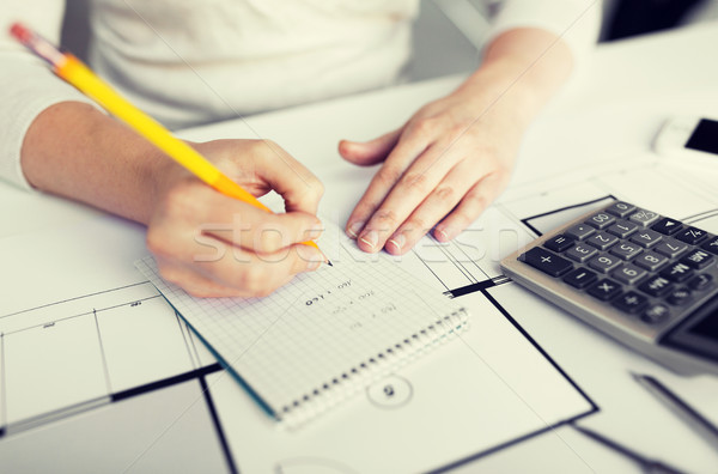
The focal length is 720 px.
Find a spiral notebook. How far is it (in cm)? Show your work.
Position in the image: (318, 328)
Endpoints: (204, 340), (464, 314)
Size in the image = sqrt((464 - 204)**2 + (340 - 314)**2) = 261 px
Actual size ~ 12.1 cm
Depth = focal length * actual size / size in the image = 720 * 12.1 / 261 = 33.4 cm
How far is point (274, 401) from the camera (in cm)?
29.9
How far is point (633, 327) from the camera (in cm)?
32.3
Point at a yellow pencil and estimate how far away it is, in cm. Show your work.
Position in the image: (134, 116)
Endpoints: (12, 25), (330, 262)
Size in the image = sqrt((330 - 12)**2 + (262 - 25)**2) = 397 px
Actual size ~ 17.2 cm
Depth = focal length * actual size / size in the image = 720 * 17.2 / 397 = 31.2 cm
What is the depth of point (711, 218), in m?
0.410
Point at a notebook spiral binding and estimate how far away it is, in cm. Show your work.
Position in the image: (371, 370)
Endpoints: (280, 420), (467, 315)
Size in the image = sqrt((467 - 280)**2 + (420 - 315)**2) = 214 px
Actual size ~ 9.3 cm
Depth = focal length * actual size / size in the image = 720 * 9.3 / 214 = 31.3 cm
